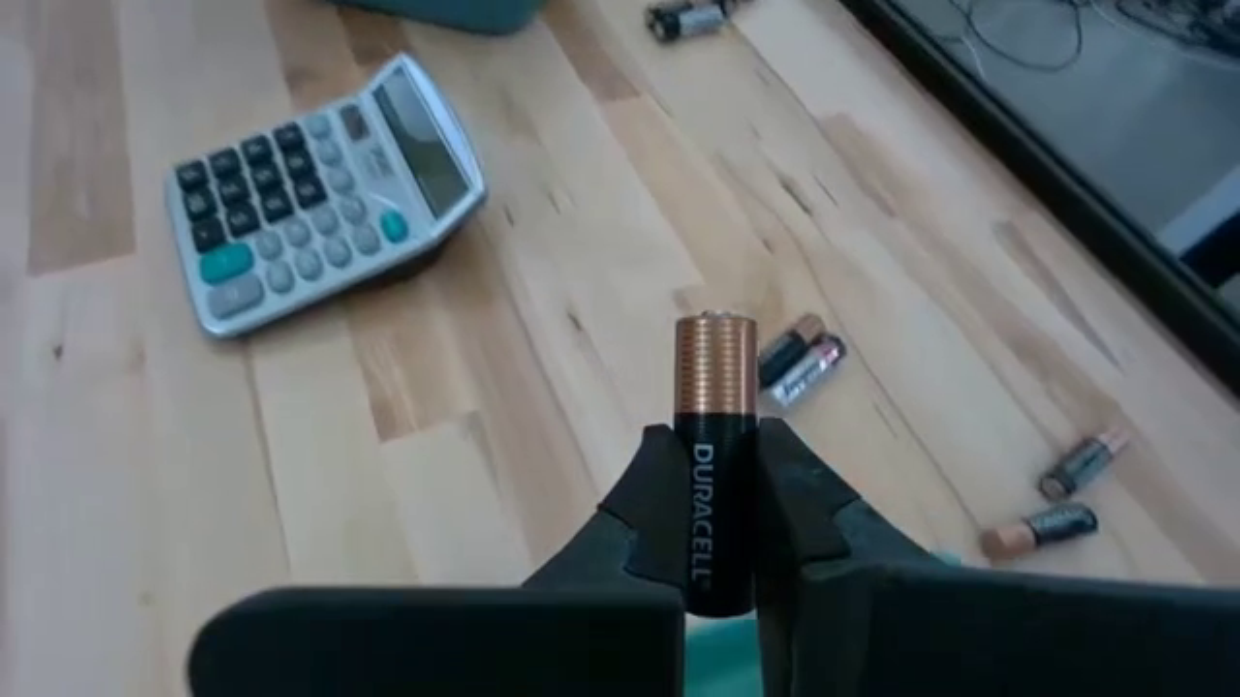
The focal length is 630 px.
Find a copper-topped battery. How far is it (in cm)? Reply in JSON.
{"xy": [717, 335], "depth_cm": 10.4}
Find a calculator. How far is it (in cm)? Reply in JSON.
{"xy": [324, 202], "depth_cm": 30.8}
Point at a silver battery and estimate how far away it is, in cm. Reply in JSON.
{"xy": [810, 370], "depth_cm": 28.9}
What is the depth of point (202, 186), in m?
0.317
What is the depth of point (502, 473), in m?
0.266
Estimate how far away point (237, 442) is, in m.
0.264
